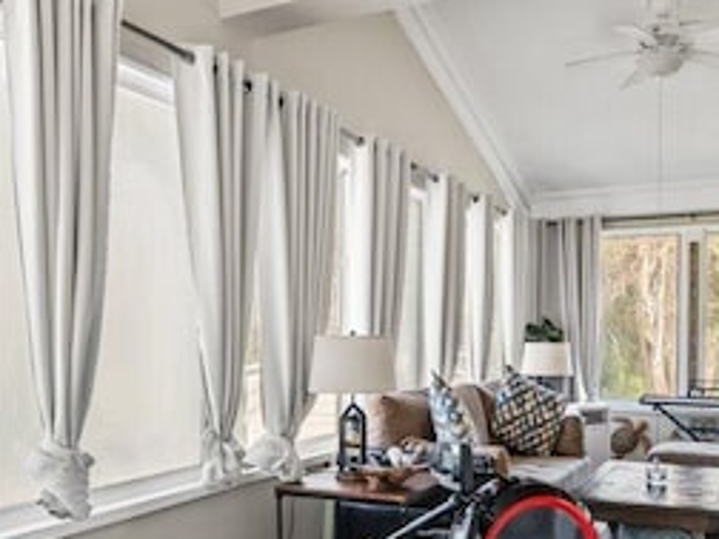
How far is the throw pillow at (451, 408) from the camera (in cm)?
392.2
